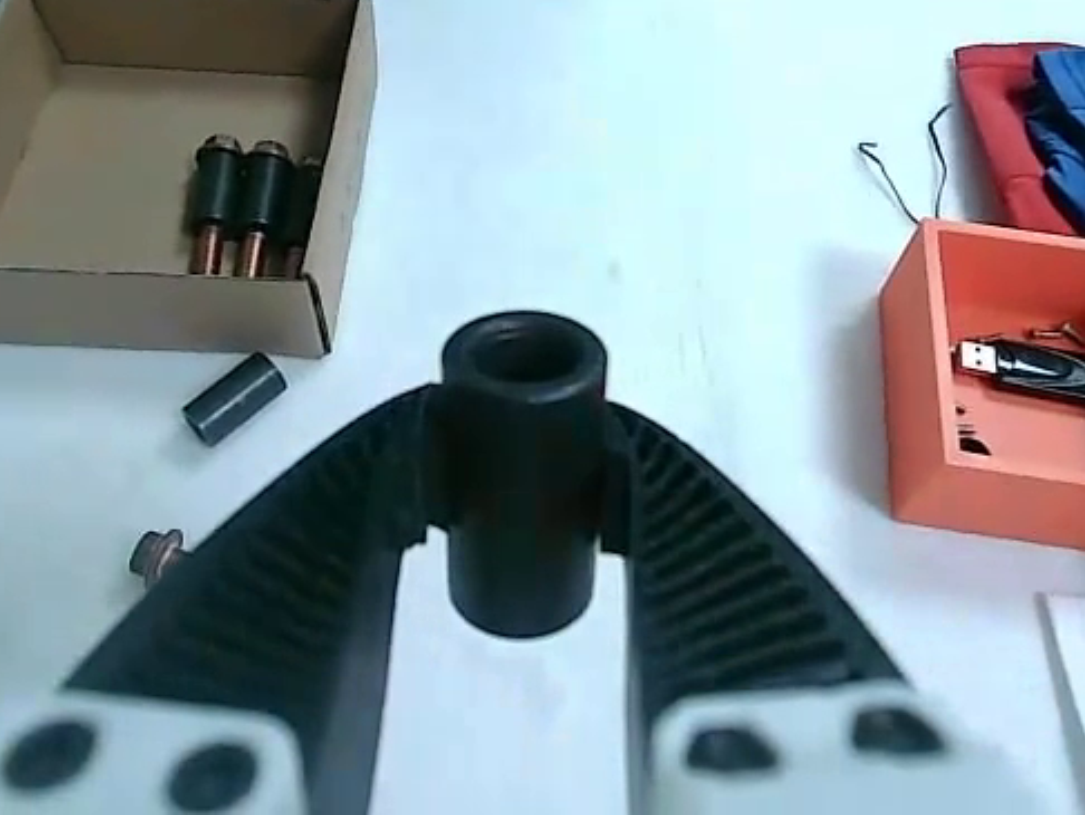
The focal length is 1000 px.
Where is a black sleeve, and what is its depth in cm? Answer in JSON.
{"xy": [525, 514], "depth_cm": 12.5}
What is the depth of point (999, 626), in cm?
33.7
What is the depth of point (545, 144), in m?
0.448
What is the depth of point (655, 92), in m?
0.469
